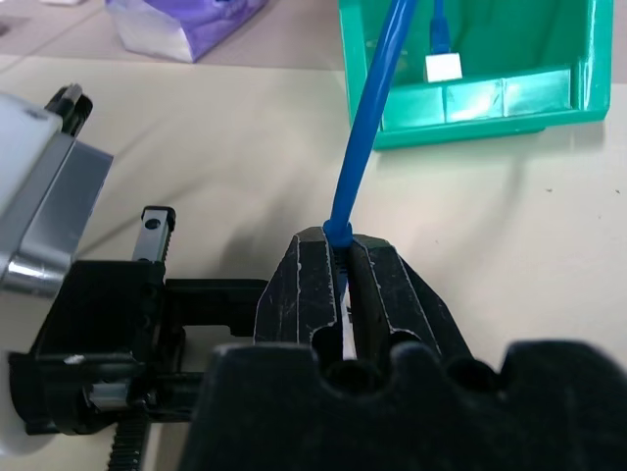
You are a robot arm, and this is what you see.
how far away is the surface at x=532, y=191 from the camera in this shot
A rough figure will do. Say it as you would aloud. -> nineteen centimetres
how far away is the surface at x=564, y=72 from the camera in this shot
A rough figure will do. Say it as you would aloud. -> eighteen centimetres
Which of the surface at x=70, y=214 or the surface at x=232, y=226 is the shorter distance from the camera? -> the surface at x=70, y=214
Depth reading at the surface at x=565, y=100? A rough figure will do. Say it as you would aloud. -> eighteen centimetres
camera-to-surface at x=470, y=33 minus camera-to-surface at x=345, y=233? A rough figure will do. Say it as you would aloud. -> seventeen centimetres
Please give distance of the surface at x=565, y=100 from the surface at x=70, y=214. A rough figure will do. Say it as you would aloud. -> twenty-one centimetres
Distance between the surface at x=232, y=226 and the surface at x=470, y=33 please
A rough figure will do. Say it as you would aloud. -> twenty-two centimetres
